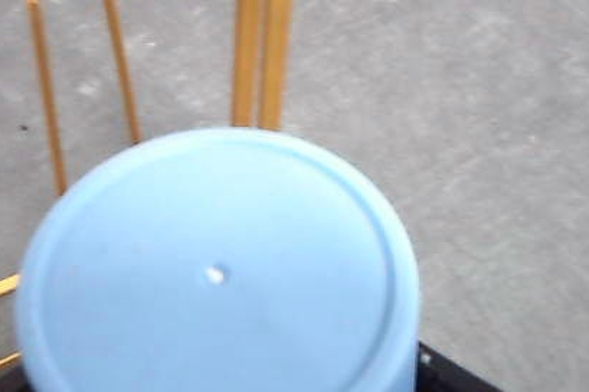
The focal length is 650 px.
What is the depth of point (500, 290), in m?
0.269
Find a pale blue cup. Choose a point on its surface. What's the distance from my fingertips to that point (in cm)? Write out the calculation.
Where the fingertips would meet: at (233, 363), depth ≈ 13.3 cm
Pale blue cup: at (218, 306), depth ≈ 8.8 cm
Ahead = object depth - fingertip depth = 8.8 - 13.3 = -4.5 cm
Right of the fingertips ≈ -0.2 cm
Down from the fingertips ≈ -1.7 cm
Distance = √(ahead² + right² + down²) = √((-4.5)² + (-0.2)² + (-1.7)²) = 4.8 cm
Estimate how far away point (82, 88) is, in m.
0.341
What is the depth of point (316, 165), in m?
0.103
